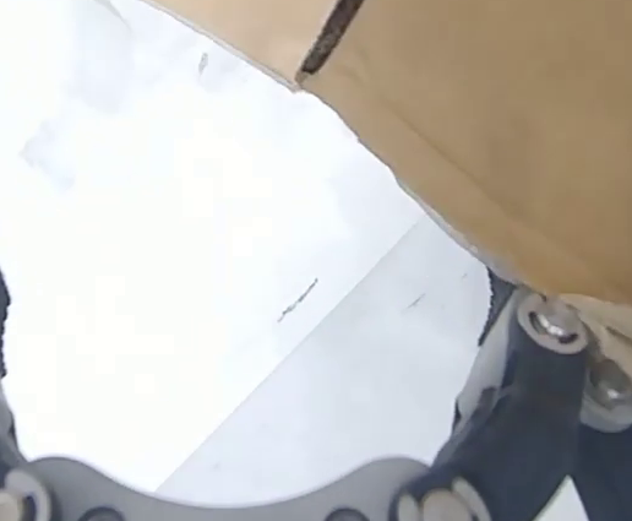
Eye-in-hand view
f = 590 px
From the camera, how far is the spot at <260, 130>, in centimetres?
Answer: 32.5 cm
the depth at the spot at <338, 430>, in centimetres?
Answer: 39.9 cm
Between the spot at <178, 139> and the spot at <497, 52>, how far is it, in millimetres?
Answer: 246 mm
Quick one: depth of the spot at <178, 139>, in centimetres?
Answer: 33.7 cm
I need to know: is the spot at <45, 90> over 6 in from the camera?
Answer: yes
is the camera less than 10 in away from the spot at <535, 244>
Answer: yes
